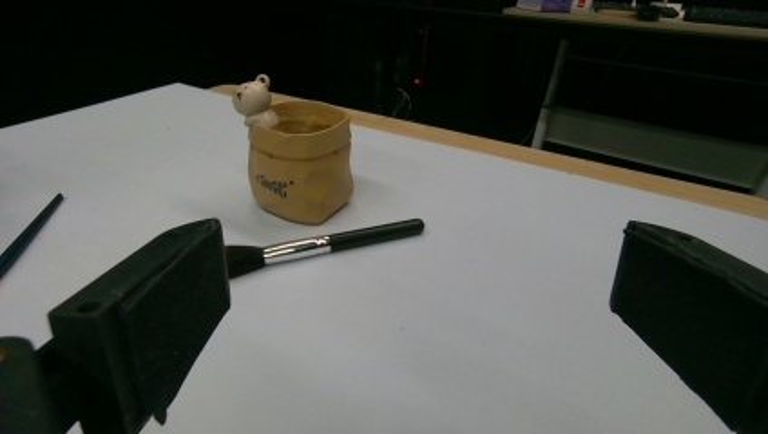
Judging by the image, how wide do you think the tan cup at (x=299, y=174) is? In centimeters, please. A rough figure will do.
That'd be about 8 cm.
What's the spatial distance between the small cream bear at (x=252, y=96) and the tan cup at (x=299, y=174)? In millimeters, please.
My estimate is 63 mm.
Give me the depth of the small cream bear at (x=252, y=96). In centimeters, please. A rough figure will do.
The camera is 27 cm from the small cream bear at (x=252, y=96).
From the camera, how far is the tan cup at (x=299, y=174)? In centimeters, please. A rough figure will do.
I'd say 28 cm.
